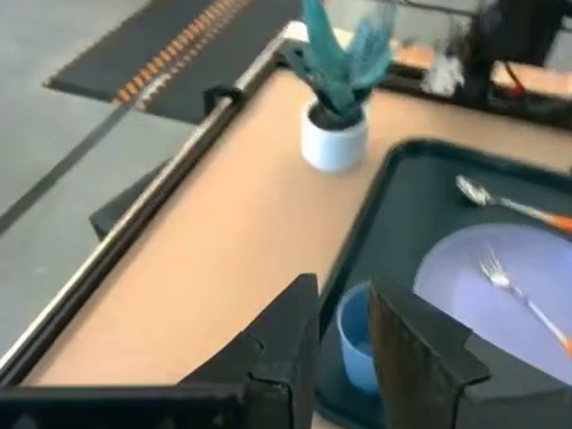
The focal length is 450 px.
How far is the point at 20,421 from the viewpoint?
0.036m

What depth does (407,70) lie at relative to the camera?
86.0 centimetres

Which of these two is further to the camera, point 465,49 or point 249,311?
point 465,49

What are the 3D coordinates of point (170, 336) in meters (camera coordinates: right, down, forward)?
(-0.134, 0.142, 0.529)

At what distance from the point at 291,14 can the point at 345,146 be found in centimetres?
258.9

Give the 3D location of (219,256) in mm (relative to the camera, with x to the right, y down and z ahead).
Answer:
(-88, 57, 606)

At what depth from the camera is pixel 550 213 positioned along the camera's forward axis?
2.145 ft

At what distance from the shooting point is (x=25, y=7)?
3.009 m

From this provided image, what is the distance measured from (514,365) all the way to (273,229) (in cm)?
58.1

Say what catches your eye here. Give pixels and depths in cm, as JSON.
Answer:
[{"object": "fork", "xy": [535, 315], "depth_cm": 53.6}, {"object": "spoon", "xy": [515, 206], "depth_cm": 66.4}]

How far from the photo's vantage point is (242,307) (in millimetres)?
555

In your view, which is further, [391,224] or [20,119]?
[20,119]

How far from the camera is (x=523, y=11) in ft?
2.025

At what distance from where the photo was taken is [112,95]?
7.685ft

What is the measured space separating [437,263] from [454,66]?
0.387 m

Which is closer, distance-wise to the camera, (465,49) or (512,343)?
(512,343)

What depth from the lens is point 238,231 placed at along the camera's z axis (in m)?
0.636

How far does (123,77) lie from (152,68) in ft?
0.537
